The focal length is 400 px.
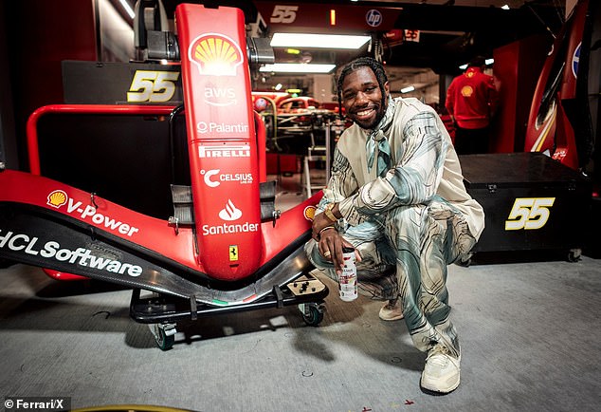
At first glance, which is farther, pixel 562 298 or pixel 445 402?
pixel 562 298

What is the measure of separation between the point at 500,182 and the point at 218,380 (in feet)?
6.79

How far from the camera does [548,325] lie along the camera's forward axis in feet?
5.68

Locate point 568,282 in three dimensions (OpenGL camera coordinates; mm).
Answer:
(1511, -431, -2266)

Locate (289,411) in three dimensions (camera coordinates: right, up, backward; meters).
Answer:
(-0.03, -0.60, -1.17)

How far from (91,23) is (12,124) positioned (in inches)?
57.6

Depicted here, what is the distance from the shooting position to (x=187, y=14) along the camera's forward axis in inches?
60.1

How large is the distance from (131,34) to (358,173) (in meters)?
5.93

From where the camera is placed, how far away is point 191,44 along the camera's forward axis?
4.91 feet

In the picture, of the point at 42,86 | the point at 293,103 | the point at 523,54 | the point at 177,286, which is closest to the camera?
the point at 177,286

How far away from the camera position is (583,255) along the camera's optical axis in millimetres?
2805

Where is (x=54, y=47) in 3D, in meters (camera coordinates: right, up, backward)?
(-2.09, 1.34, -3.41)

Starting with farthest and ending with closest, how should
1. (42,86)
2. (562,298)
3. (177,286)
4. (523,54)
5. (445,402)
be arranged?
(523,54), (42,86), (562,298), (177,286), (445,402)

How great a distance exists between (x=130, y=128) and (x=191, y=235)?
99 centimetres

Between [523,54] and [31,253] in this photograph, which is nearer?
[31,253]

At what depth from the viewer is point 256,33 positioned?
652 cm

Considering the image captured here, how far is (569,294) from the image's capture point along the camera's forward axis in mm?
2078

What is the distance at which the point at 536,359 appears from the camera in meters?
1.45

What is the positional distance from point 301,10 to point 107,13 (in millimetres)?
2381

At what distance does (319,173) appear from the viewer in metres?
8.55

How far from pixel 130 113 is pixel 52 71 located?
1.99m

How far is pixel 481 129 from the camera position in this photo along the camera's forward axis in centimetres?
629
